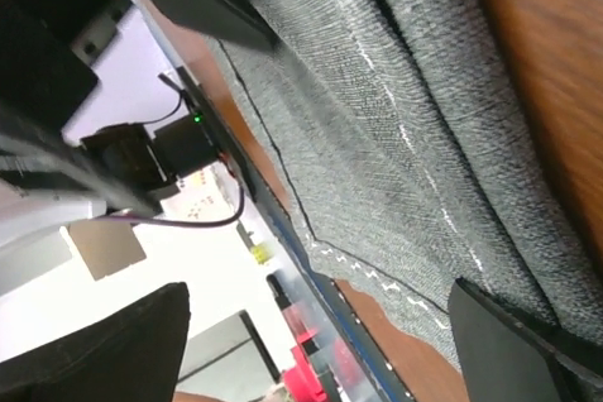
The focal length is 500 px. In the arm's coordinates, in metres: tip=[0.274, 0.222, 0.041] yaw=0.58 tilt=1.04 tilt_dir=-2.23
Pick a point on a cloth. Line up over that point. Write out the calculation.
Cloth: at (383, 113)
Spot straight below the gripper: (417, 231)
Error right in the picture ≈ -0.024 m
Error up in the picture ≈ 0.035 m
Picture right, in the arm's axes = (cos(yaw), sin(yaw)) = (cos(0.58), sin(0.58)) = (0.836, 0.548)
Picture up, in the arm's axes = (-sin(yaw), cos(yaw)) = (-0.548, 0.836)
Move = error right × picture right + error up × picture up = -0.024 × (0.836, 0.548) + 0.035 × (-0.548, 0.836) = (-0.039, 0.016) m
Goal = tip + move = (0.274, 0.222) + (-0.039, 0.016) = (0.235, 0.238) m
Length of the move = √((-0.039)² + 0.016²) = 0.042 m
Already lined up (within 0.02 m)? 0.042 ≥ 0.02, so no
